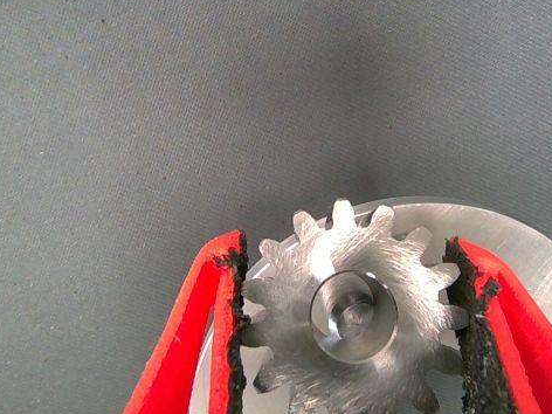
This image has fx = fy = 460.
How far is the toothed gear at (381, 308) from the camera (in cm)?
8.0
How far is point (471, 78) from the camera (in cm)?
12.8
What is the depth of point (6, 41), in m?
0.12
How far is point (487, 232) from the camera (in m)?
0.13
